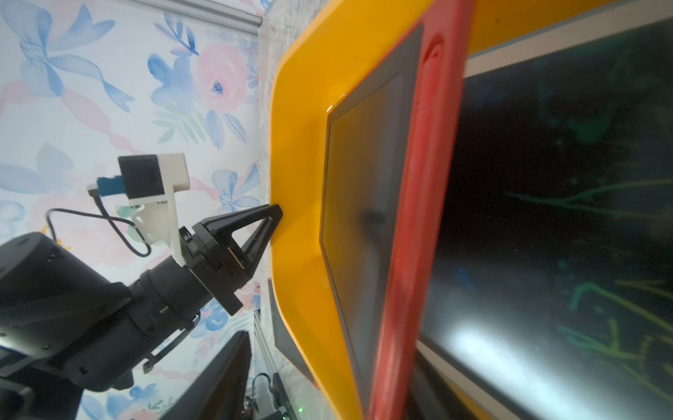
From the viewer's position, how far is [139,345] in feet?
0.643

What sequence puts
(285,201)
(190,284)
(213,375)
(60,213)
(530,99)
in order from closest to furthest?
1. (213,375)
2. (530,99)
3. (190,284)
4. (285,201)
5. (60,213)

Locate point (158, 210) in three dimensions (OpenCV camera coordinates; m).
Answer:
(-0.133, 0.001, 0.190)

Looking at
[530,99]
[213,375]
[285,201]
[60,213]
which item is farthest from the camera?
[60,213]

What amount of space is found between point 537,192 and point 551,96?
0.040 m

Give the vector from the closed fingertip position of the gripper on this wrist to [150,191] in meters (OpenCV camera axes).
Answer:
(-0.136, -0.063, 0.089)

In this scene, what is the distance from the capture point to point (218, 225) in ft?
0.786

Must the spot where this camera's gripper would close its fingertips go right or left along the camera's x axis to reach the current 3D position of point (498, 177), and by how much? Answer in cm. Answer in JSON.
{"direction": "right", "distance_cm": 9.3}

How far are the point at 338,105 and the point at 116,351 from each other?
274mm

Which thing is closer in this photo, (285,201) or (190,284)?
(190,284)

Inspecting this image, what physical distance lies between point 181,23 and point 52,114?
324 millimetres

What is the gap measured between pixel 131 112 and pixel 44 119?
0.475ft

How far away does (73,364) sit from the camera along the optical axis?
0.576 ft

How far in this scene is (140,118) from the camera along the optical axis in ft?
1.786

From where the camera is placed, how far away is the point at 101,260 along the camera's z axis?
0.549 metres

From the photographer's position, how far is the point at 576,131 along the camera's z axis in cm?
9.8

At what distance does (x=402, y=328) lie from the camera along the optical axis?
0.201 ft

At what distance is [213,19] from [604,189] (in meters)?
0.735

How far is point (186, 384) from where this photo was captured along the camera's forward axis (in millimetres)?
701

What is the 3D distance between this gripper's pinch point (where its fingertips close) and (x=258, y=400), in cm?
62.0

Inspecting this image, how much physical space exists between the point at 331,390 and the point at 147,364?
6.39 inches

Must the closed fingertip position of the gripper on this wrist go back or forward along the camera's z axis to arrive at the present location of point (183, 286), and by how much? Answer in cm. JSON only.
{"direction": "forward", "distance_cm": 11.3}

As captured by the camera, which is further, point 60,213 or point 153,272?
point 60,213

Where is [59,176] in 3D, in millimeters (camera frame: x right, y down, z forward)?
(-559, -63, 498)

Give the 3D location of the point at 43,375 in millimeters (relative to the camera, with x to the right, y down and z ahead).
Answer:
(-201, 112, 169)

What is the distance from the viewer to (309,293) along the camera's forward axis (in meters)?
0.296

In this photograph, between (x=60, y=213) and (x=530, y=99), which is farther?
(x=60, y=213)
